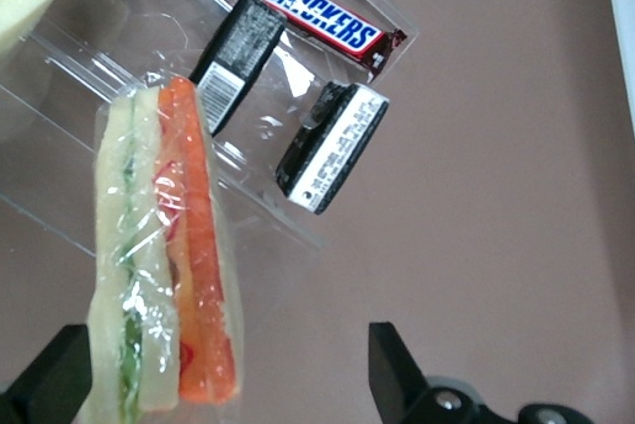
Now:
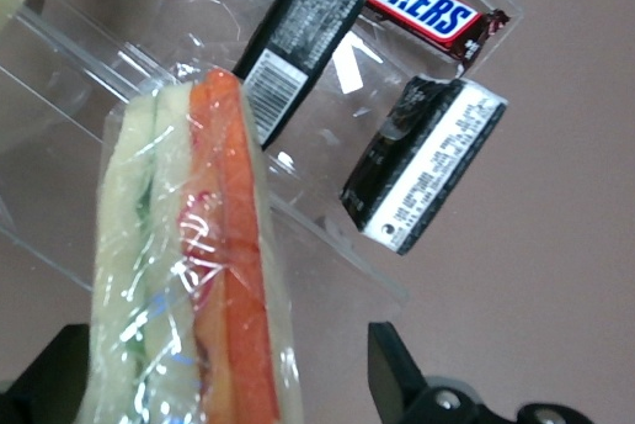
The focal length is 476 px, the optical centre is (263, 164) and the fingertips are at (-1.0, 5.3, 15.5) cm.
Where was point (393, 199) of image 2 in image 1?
[310, 172]
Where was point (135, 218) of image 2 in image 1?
[122, 181]
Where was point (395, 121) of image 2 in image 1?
[313, 115]
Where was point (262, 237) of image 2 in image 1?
[212, 191]
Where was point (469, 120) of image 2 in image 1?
[363, 113]
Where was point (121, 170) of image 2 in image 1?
[109, 149]
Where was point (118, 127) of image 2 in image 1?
[105, 119]
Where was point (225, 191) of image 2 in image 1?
[186, 161]
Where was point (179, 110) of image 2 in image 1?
[150, 106]
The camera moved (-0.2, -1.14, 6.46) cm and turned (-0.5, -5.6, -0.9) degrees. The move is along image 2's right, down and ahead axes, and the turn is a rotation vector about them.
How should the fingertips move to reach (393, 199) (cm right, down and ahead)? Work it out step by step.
Match in image 1: (310, 172)
Lens distortion: small
Without the rotation = (310, 172) rotated by (0.5, 5.6, 0.9) degrees = (357, 169)
Disparity in x = 357 − 393 = -36 px
Pixels from centre = 357 − 263 = 94 px
Depth = (focal length × move right − pixels from centre × move ahead) / disparity = (476 × (-0.2) − 94 × 6.46) / (-36) = (-95.2 − 607.24) / (-36) = -702.44 / (-36) = 19.5 cm
Right of the camera = (x − centre x) × depth / focal length = (393 − 263) × 19.5 / 476 = 5.3 cm
Down from the camera = (y − centre y) × depth / focal length = (199 − 164) × 19.5 / 476 = 1.4 cm
Offset = (right, down, depth) − fingertips = (5.3, 1.4, 19.5) − (-1.0, 5.3, 15.5) = (6.3, -3.9, 4.0) cm
Between the fingers? no
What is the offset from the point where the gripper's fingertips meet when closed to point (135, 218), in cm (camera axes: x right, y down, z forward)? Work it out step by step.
Match in image 1: (122, 181)
Lens distortion: small
Without the rotation = (122, 181) rotated by (0.5, 5.6, 0.9) degrees = (171, 175)
Disparity in y = 175 − 218 = -43 px
Pixels from centre = 175 − 164 = 11 px
Depth = (focal length × move down − pixels from centre × move ahead) / disparity = (476 × (-1.14) − 11 × 6.46) / (-43) = (-542.64 − 71.06) / (-43) = -613.7 / (-43) = 14.3 cm
Right of the camera = (x − centre x) × depth / focal length = (135 − 263) × 14.3 / 476 = -3.8 cm
Down from the camera = (y − centre y) × depth / focal length = (218 − 164) × 14.3 / 476 = 1.6 cm
Offset = (right, down, depth) − fingertips = (-3.8, 1.6, 14.3) − (-1.0, 5.3, 15.5) = (-2.8, -3.7, -1.2) cm
Between the fingers? no
